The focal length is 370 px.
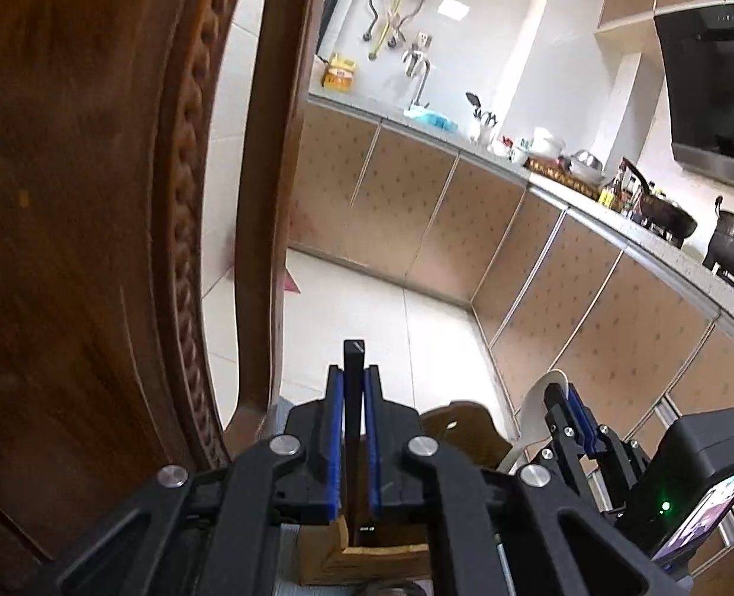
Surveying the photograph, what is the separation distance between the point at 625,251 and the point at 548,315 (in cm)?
38.6

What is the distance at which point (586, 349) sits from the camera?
91.0cm

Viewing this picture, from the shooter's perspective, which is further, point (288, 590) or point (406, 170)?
point (406, 170)

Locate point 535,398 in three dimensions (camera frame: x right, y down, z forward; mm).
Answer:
(115, 69, 224)

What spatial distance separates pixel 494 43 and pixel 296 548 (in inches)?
90.74

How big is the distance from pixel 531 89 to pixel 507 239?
32.14 inches

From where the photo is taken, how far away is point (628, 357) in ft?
2.401

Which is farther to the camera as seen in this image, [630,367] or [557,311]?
[557,311]

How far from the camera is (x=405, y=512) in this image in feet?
0.212

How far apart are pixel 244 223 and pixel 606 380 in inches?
37.05

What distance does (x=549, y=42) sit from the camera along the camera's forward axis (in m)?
1.364

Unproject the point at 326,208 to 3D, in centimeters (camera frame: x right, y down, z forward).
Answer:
(-19.2, -42.6, 169.1)

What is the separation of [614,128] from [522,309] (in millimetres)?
1134

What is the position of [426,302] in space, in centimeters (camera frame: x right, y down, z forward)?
(30.1, 2.4, 182.5)

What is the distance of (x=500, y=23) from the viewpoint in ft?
5.093

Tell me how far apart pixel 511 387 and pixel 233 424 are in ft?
3.868

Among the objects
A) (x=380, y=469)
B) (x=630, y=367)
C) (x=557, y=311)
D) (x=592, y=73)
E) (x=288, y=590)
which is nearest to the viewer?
(x=380, y=469)

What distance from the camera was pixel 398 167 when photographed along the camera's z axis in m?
1.570

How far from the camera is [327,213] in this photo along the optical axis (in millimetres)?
1702

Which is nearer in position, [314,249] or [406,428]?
[406,428]

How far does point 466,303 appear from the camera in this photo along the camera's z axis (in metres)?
1.884

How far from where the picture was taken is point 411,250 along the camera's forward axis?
1764mm

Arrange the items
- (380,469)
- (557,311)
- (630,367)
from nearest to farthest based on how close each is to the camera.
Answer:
(380,469) → (630,367) → (557,311)
